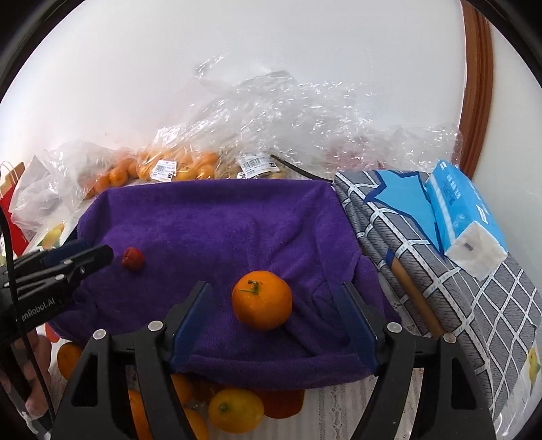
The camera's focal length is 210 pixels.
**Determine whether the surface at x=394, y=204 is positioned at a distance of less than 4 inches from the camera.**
no

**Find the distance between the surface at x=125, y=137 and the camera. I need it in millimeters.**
~350 millimeters

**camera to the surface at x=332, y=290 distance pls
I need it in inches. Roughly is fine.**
~6 inches

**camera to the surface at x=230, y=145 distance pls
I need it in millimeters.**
~312 millimeters

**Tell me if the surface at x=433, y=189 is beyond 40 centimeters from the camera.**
no

